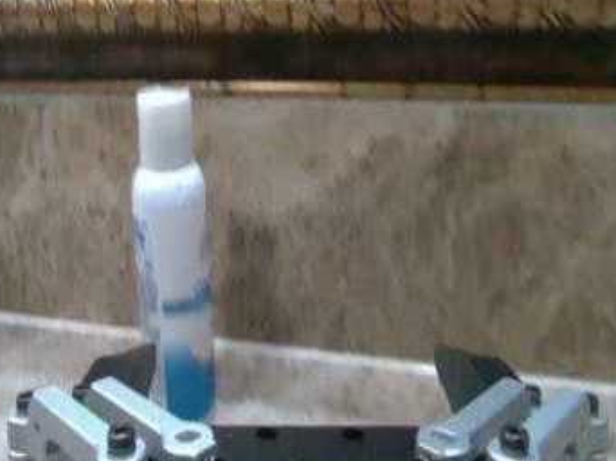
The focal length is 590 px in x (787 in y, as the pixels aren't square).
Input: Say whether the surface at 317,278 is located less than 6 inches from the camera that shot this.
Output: no
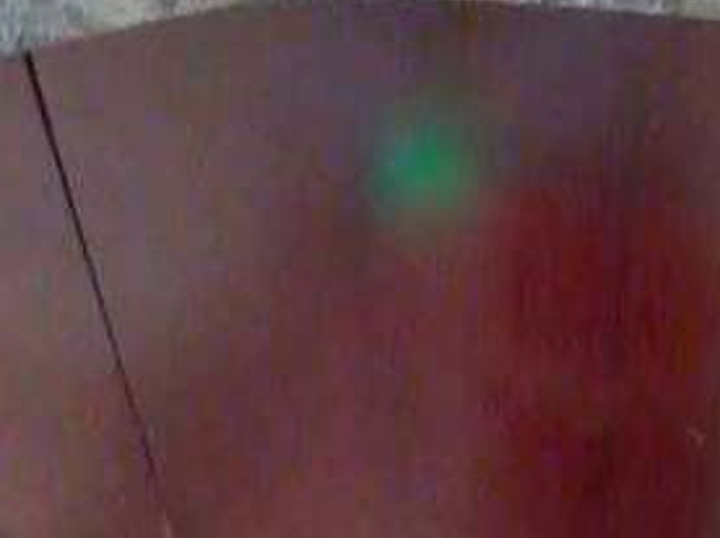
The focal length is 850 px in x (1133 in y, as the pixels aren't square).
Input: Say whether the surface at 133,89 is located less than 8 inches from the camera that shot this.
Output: no
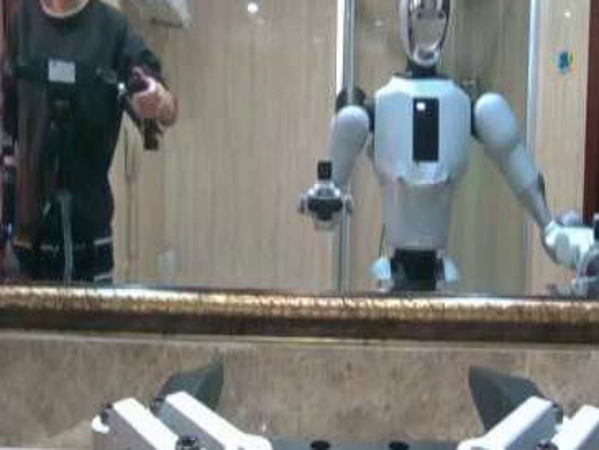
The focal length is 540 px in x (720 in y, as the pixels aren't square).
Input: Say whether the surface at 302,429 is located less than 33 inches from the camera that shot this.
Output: yes
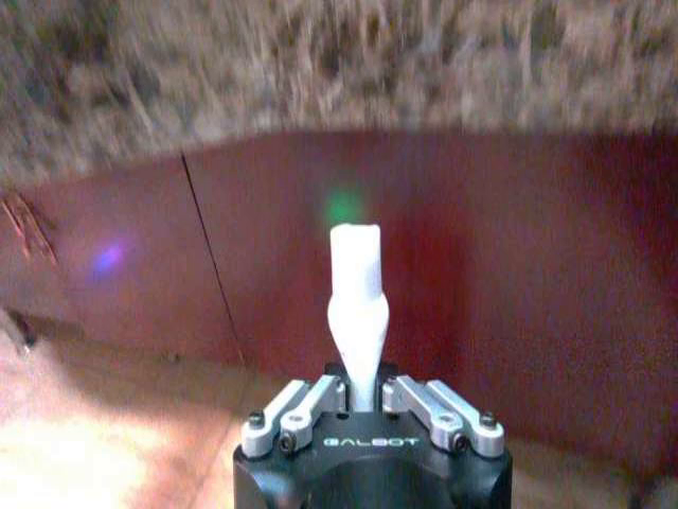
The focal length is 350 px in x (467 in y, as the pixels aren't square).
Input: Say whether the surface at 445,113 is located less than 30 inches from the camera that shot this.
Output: yes
